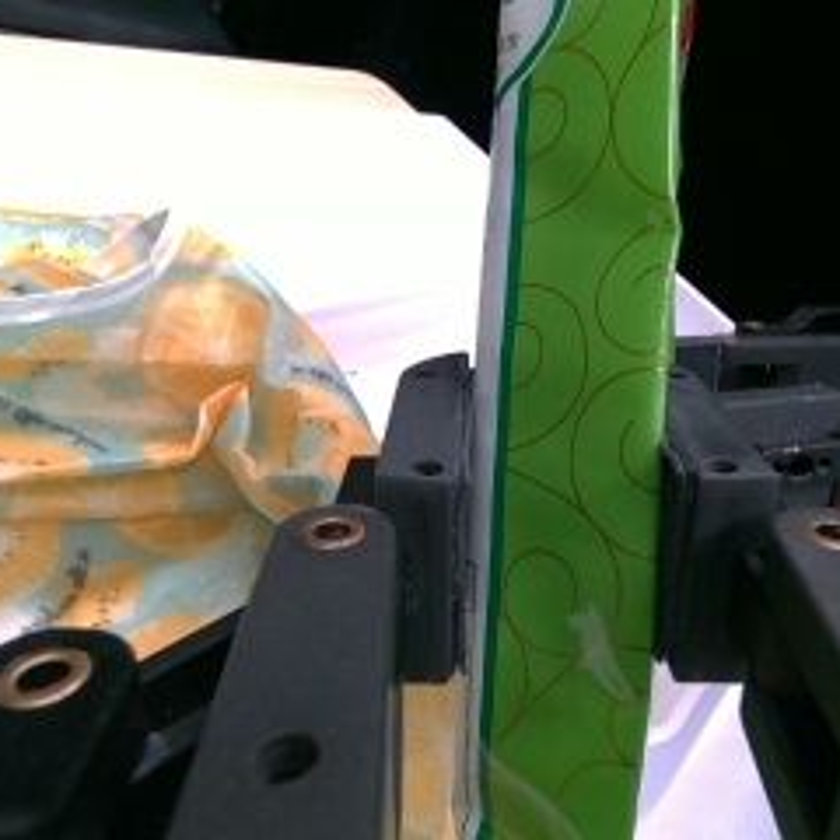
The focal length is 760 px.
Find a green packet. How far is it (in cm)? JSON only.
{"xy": [582, 211], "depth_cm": 8.4}
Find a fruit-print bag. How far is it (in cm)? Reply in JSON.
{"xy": [54, 400], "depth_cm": 21.6}
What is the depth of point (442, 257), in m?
0.460
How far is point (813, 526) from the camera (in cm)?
7.5
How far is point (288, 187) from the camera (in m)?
0.428
